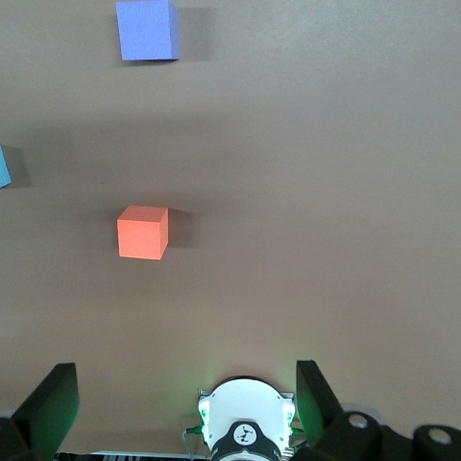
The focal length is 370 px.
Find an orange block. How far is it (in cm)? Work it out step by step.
Pixel: (142, 225)
Opposite edges: (142, 206), (142, 257)
Apparent size = 257 - 206 = 51 px
Actual size ≈ 7.9 cm
Distance from the camera = focal length · actual size / apparent size = 370 · 7.9 / 51 = 57.3 cm
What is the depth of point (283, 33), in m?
0.466
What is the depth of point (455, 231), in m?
0.556
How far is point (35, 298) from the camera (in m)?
0.676
